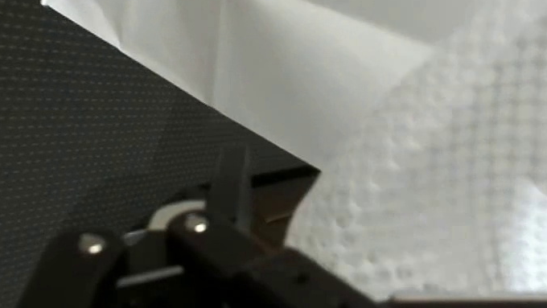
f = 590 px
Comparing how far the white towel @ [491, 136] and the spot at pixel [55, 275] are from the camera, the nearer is the spot at pixel [55, 275].
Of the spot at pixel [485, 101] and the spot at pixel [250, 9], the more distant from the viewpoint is the spot at pixel [250, 9].
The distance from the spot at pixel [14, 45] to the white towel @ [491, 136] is 48.1 inches.
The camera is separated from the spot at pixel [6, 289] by 61.7 inches.
